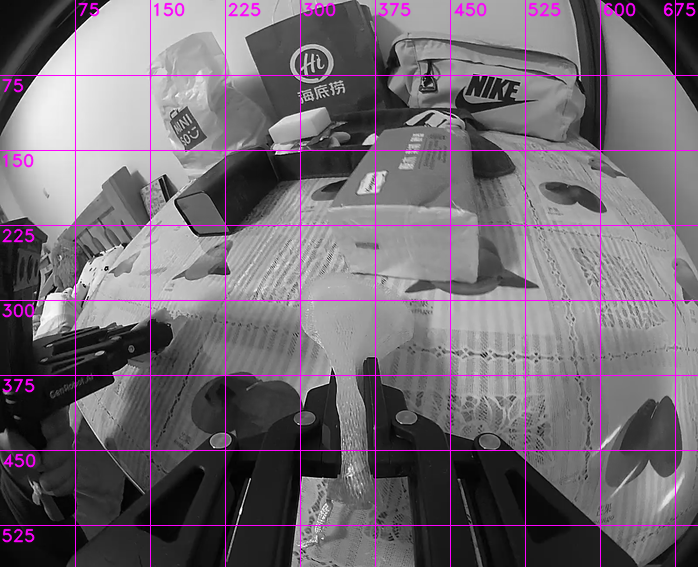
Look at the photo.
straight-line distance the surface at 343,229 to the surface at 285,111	47 cm
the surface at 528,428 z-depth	10 cm
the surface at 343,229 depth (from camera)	16 cm
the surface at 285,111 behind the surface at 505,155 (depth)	20 cm
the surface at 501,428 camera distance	10 cm
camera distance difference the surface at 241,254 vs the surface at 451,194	11 cm
